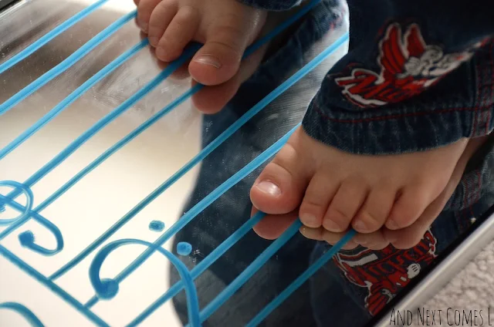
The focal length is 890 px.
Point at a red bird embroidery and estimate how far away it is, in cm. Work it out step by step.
Location: (400, 69)
Edge pixels: (343, 92), (480, 43)
Size in pixels = √((480 − 343)² + (92 − 43)²) = 145 px
True size ≈ 4.5 cm
Depth = focal length × true size ÷ size in pixels = 890 × 4.5 ÷ 145 = 27.6 cm
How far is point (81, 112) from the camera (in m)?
0.339
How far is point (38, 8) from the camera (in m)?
0.395
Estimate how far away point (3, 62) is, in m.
0.367
